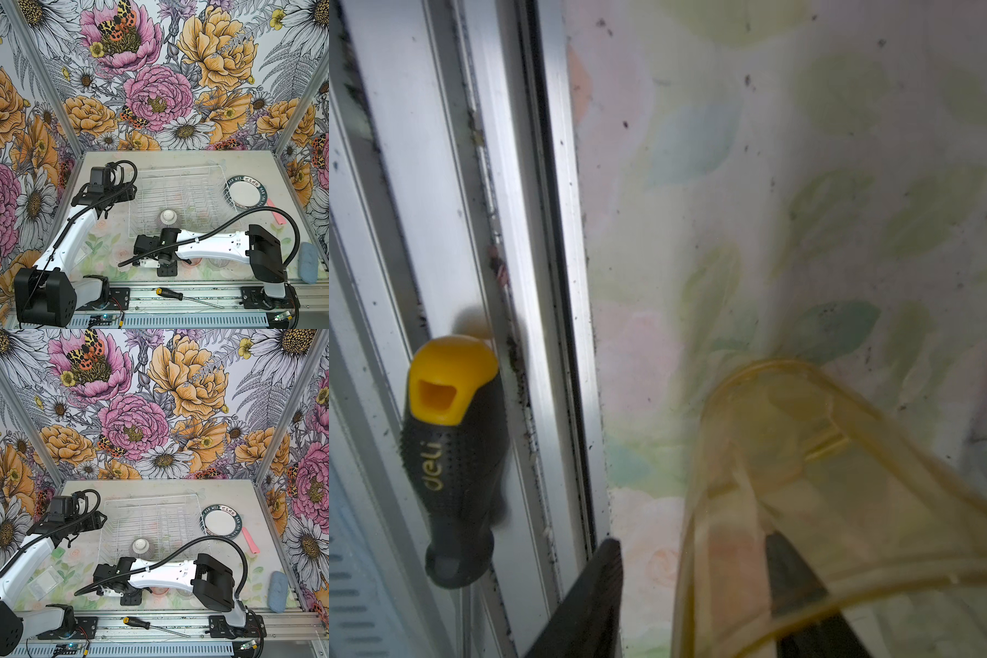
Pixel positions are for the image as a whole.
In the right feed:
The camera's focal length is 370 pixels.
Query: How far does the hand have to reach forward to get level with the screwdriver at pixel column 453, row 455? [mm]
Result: 28 mm
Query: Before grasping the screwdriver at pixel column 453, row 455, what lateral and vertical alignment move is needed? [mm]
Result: 74 mm to the left, 8 mm up
